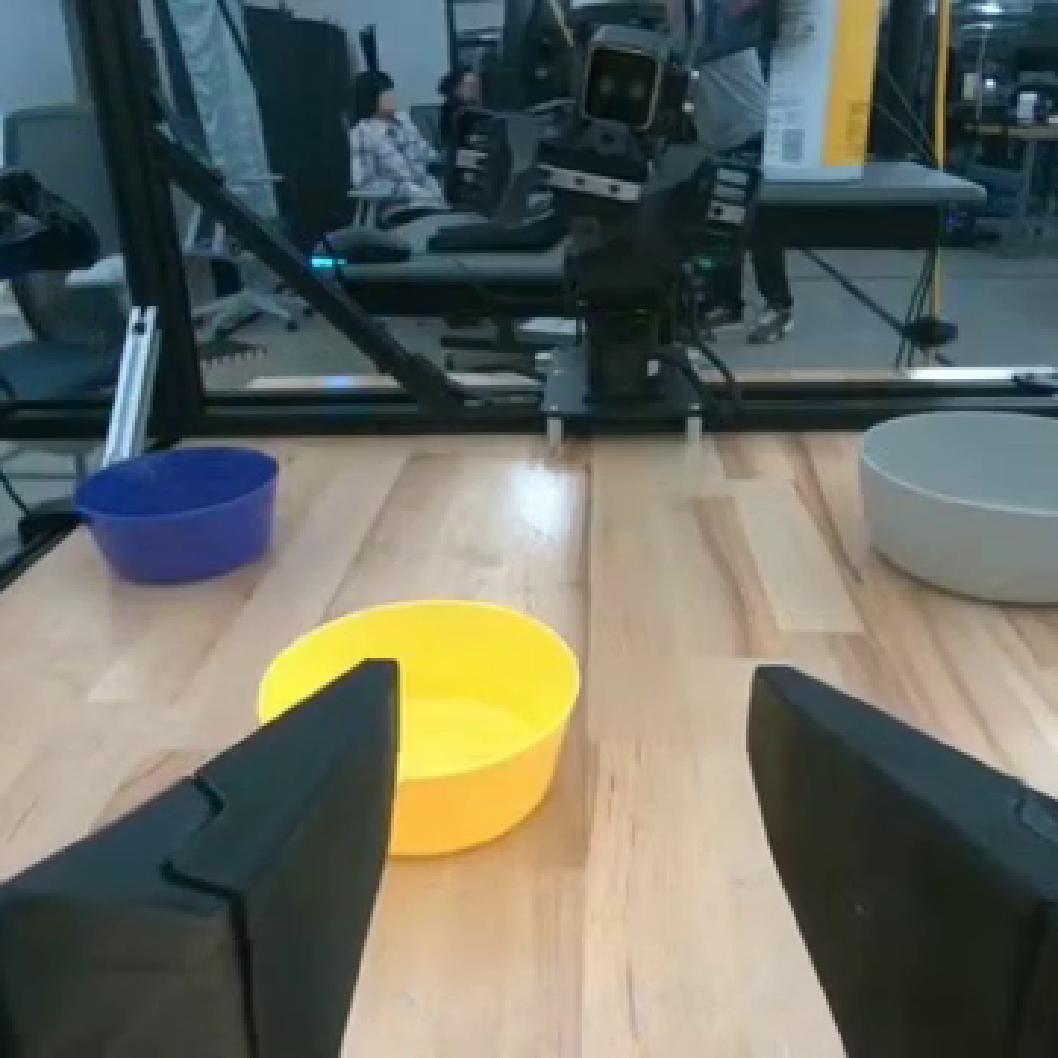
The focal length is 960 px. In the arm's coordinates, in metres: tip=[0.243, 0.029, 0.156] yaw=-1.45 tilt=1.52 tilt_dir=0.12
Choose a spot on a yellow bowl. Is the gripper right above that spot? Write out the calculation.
Yellow bowl: pixel (489, 665)
Where the gripper would land: below the image
Offset right in the image ≈ -0.022 m
Offset up in the image ≈ 0.252 m
Image right, in the arm's axes = (cos(yaw), sin(yaw)) = (cos(-1.45), sin(-1.45)) = (0.121, -0.993)
Image up, in the arm's axes = (-sin(yaw), cos(yaw)) = (0.993, 0.121)
Move = offset right · image right + offset up · image up = -0.022 · (0.121, -0.993) + 0.252 · (0.993, 0.121) = (0.248, 0.052) m
Goal = tip + move = (0.243, 0.029) + (0.248, 0.052) = (0.491, 0.081) m
Length of the move = √(0.248² + 0.052²) = 0.253 m
Lined up (within 0.02 m)? 0.253 ≥ 0.02, so no
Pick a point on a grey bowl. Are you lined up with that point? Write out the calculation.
Grey bowl: pixel (965, 527)
Where the gripper would land: below the image
Offset right in the image ≈ 0.210 m
Offset up in the image ≈ 0.332 m
Image right, in the arm's axes = (cos(yaw), sin(yaw)) = (cos(-1.45), sin(-1.45)) = (0.121, -0.993)
Image up, in the arm's axes = (-sin(yaw), cos(yaw)) = (0.993, 0.121)
Move = offset right · image right + offset up · image up = 0.210 · (0.121, -0.993) + 0.332 · (0.993, 0.121) = (0.355, -0.168) m
Goal = tip + move = (0.243, 0.029) + (0.355, -0.168) = (0.598, -0.139) m
Length of the move = √(0.355² + (-0.168)²) = 0.393 m
Lined up (within 0.02 m)? 0.393 ≥ 0.02, so no
